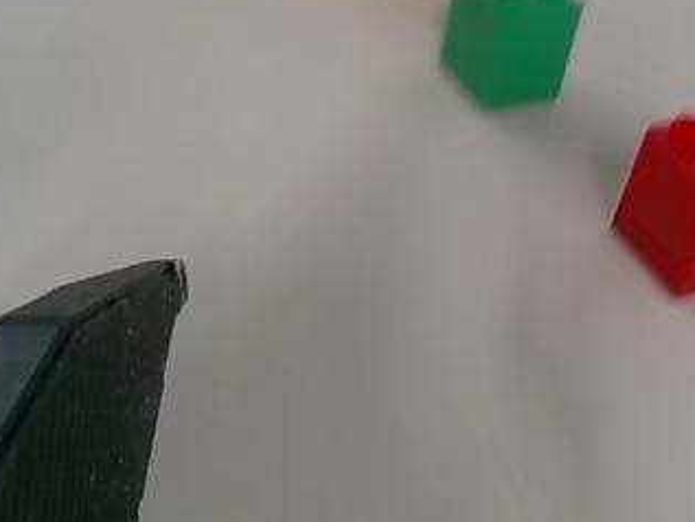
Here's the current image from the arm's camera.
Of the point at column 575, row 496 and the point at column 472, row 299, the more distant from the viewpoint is the point at column 472, row 299.
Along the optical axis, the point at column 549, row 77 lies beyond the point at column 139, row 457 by 7.4 inches.
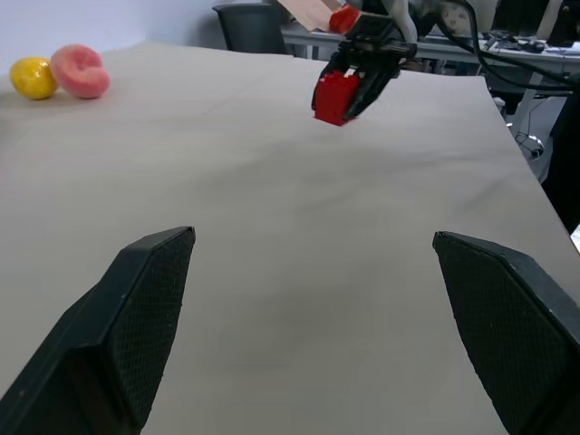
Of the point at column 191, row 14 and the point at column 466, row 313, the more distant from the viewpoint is the point at column 191, row 14.
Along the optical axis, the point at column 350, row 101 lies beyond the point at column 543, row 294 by 10.4 inches.
